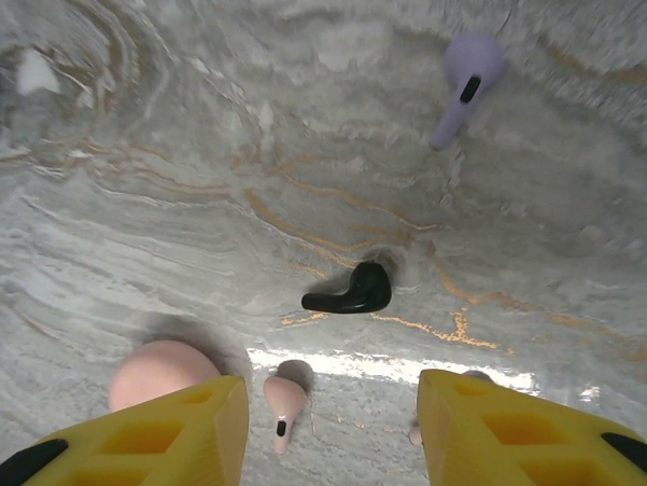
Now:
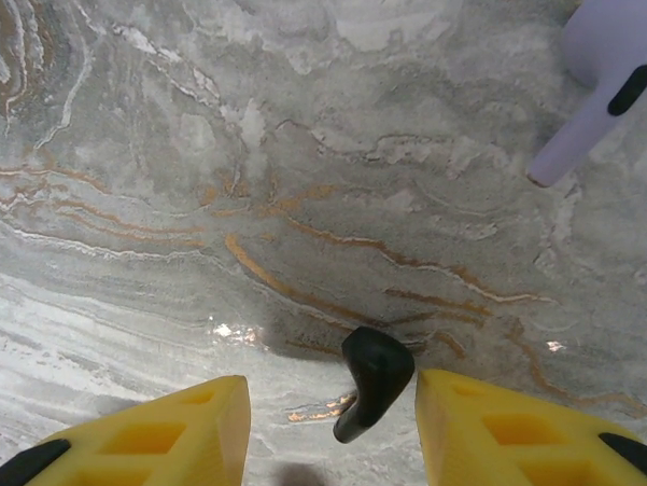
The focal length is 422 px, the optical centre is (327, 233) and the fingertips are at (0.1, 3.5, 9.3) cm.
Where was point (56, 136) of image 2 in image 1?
[140, 125]
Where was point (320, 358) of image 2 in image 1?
[304, 275]
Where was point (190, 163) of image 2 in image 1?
[225, 141]
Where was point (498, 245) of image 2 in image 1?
[417, 191]
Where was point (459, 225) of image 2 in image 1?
[392, 179]
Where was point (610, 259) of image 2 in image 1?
[485, 199]
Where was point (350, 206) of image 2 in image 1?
[325, 168]
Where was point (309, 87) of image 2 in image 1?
[301, 93]
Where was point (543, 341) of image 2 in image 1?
[447, 257]
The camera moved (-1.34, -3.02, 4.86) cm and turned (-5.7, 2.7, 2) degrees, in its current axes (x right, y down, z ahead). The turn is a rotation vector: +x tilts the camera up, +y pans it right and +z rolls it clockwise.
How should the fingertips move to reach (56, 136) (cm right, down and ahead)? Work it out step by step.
Same point in image 1: (140, 125)
Lens distortion: small
With the camera's turn undone = (140, 125) rotated by (5.7, -2.7, -2) degrees = (105, 83)
Disparity in y = 83 - 136 = -53 px
Pixels from centre = 83 - 233 = -150 px
Depth = (focal length * move down - pixels from centre * move ahead) / disparity = (422 * (-3.02) - (-150) * 4.86) / (-53) = (-1274.44 - (-729)) / (-53) = -545.44 / (-53) = 10.3 cm
Right of the camera = (x - centre x) * depth / focal length = (56 - 327) * 10.3 / 422 = -6.6 cm
Down from the camera = (y - centre y) * depth / focal length = (136 - 233) * 10.3 / 422 = -2.4 cm
From the fingertips = (right, down, depth) - fingertips = (-6.6, -2.4, 10.3) - (0.1, 3.5, 9.3) = (-6.7, -5.9, 1.0) cm
Is that point where the fingertips would close? no
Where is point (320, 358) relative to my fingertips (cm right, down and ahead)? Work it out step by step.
Same point in image 1: (304, 275)
Lens distortion: small
With the camera's turn undone = (304, 275) rotated by (5.7, -2.7, -2) degrees = (285, 234)
Disparity in y = 234 - 358 = -124 px
Pixels from centre = 234 - 233 = 1 px
Depth = (focal length * move down - pixels from centre * move ahead) / disparity = (422 * (-3.02) - 1 * 4.86) / (-124) = (-1274.44 - 4.86) / (-124) = -1279.3 / (-124) = 10.3 cm
Right of the camera = (x - centre x) * depth / focal length = (320 - 327) * 10.3 / 422 = -0.2 cm
Down from the camera = (y - centre y) * depth / focal length = (358 - 233) * 10.3 / 422 = 3.1 cm
From the fingertips = (right, down, depth) - fingertips = (-0.2, 3.1, 10.3) - (0.1, 3.5, 9.3) = (-0.3, -0.4, 1.0) cm
Is that point where the fingertips would close? maybe
